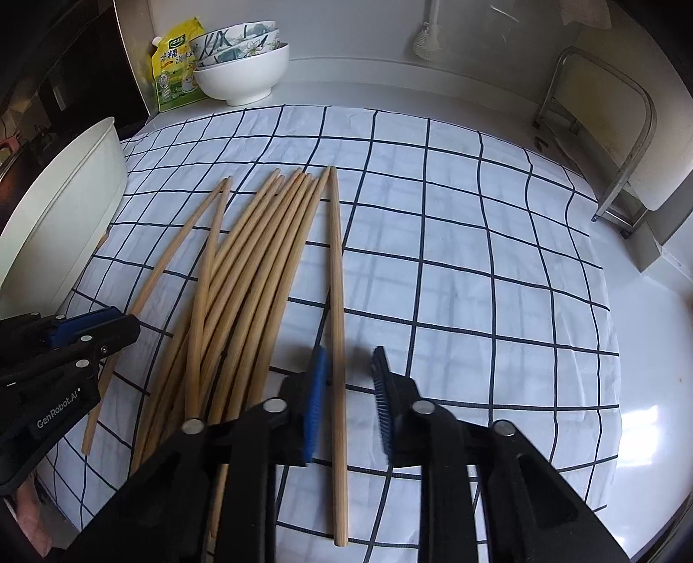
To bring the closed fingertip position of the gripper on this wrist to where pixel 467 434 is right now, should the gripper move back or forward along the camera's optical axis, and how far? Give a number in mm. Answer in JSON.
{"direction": "back", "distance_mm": 59}

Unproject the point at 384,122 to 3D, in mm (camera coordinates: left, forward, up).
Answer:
(-31, 193, 149)

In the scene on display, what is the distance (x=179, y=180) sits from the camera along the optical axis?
0.20 metres

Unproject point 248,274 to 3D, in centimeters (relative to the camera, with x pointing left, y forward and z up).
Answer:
(5.7, 14.5, 1.2)

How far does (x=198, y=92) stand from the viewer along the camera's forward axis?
0.995 feet

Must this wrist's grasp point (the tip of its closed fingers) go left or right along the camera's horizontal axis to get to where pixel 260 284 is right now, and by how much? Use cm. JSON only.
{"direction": "left", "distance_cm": 4.9}

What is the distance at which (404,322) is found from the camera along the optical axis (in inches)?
5.37

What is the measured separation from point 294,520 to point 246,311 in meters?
0.11

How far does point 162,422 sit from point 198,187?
7.26 inches

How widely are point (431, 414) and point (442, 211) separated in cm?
14.4

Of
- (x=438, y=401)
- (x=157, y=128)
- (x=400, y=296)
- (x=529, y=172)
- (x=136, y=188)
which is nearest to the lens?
(x=438, y=401)

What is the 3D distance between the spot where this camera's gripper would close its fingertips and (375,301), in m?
0.04

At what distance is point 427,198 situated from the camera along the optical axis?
179 mm

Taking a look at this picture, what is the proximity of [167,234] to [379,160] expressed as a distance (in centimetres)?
17.8

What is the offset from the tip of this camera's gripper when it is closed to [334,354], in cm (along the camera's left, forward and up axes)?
(0.8, -0.2, 0.8)

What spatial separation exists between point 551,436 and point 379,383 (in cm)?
11.2

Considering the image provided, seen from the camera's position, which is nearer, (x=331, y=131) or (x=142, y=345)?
(x=142, y=345)

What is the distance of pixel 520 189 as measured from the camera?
18.2 cm

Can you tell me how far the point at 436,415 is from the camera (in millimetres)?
72

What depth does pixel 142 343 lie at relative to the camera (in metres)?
0.13

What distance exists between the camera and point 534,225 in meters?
0.17

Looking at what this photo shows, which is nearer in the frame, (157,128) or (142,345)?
(142,345)

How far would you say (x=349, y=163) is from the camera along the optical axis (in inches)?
7.71

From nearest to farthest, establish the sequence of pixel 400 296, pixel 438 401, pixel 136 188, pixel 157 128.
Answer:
1. pixel 438 401
2. pixel 400 296
3. pixel 136 188
4. pixel 157 128

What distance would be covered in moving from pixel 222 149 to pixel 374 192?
161mm

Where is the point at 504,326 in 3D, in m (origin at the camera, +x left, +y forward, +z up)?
(-0.090, 0.133, -0.018)
